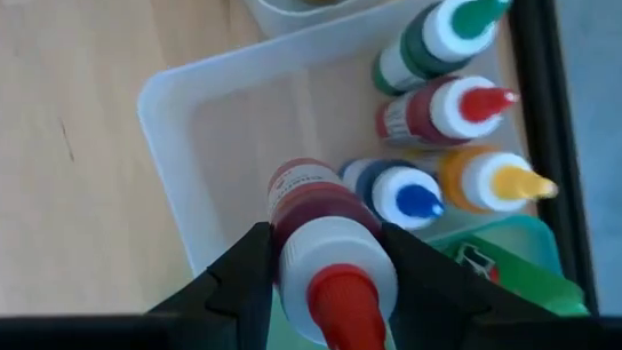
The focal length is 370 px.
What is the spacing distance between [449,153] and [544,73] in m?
0.116

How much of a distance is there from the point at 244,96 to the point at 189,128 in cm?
4.3

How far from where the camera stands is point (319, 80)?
0.256 meters

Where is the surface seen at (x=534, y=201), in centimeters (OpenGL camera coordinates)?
(16.2, -2.0, -27.5)

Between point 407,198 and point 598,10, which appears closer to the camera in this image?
point 407,198

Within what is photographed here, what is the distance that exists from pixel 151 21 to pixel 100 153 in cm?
9.5

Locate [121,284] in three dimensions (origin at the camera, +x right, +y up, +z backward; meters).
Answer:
(-0.131, -0.076, -0.249)

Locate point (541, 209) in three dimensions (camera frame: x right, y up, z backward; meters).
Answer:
(0.166, -0.025, -0.275)

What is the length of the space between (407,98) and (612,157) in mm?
1243

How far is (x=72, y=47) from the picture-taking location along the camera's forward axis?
0.239 meters

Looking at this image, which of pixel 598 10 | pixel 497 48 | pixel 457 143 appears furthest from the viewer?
pixel 598 10

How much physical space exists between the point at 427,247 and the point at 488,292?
2.2 centimetres

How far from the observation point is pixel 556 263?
207 millimetres

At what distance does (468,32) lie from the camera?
161 millimetres

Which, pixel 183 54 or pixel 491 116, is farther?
pixel 183 54

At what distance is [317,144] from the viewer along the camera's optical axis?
25.8 cm

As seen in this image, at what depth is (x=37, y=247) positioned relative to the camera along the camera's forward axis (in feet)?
0.795

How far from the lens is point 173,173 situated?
0.250 metres

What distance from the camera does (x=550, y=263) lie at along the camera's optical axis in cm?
20.9

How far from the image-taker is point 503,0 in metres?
0.144

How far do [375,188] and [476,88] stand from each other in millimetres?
61

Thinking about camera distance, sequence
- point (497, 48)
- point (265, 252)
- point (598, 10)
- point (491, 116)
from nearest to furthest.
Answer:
point (265, 252) < point (491, 116) < point (497, 48) < point (598, 10)

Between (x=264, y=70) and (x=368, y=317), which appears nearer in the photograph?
(x=368, y=317)
